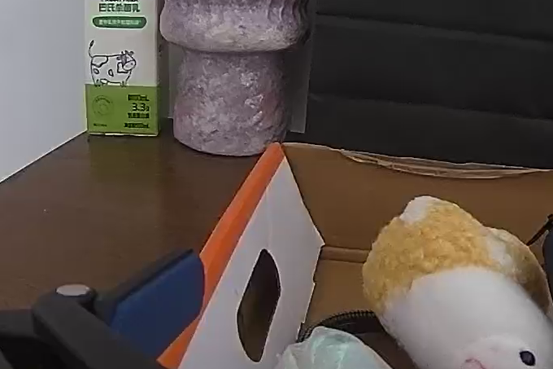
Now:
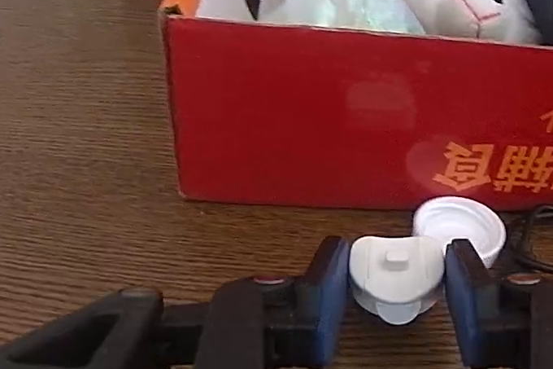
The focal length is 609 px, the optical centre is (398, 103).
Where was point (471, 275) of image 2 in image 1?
out of view
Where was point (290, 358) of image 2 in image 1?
on the gripper
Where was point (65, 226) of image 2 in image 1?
out of view
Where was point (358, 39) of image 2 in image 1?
out of view
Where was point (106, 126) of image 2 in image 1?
out of view
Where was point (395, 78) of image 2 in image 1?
out of view
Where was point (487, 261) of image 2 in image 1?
out of view
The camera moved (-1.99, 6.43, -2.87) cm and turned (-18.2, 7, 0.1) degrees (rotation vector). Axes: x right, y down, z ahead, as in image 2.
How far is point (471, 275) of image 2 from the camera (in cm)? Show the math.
In image 1: out of view, so can't triangulate
Estimated depth ≈ 11.4 cm
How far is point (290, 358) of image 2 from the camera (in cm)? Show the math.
In image 1: it moves with the camera, so can't triangulate
Estimated depth ≈ 9.6 cm
